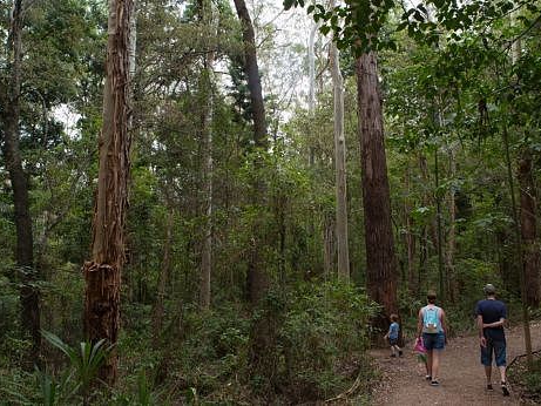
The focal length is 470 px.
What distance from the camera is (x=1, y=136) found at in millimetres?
22714

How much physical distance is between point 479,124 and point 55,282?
8.68m

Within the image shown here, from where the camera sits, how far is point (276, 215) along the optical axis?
11214 millimetres

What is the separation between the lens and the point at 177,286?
40.2ft

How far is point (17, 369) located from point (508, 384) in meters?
7.30

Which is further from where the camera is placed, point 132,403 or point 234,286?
point 234,286

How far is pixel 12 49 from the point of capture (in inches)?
417

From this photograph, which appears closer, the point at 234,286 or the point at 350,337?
the point at 350,337

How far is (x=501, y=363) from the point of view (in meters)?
6.97

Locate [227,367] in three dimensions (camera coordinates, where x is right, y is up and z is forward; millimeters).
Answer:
(-706, -2667, 7651)

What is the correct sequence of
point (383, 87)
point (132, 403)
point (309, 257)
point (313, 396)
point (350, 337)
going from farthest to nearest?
1. point (383, 87)
2. point (309, 257)
3. point (350, 337)
4. point (313, 396)
5. point (132, 403)

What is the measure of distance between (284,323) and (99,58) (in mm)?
14002

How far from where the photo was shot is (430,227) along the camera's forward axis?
21.9m

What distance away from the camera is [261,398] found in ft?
22.5

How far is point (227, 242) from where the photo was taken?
39.5 ft

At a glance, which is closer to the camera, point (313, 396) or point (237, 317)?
point (313, 396)

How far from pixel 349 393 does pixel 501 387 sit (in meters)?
2.18

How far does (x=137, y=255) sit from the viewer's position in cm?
1229

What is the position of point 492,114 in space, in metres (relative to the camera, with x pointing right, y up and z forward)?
(3.06, 1.22, 6.76)

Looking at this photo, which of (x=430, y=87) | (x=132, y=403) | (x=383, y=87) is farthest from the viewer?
(x=383, y=87)

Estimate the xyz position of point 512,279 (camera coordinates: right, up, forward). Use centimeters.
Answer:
(962, -307, 1955)

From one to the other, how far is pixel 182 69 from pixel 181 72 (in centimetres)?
10

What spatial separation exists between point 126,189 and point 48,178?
723 cm
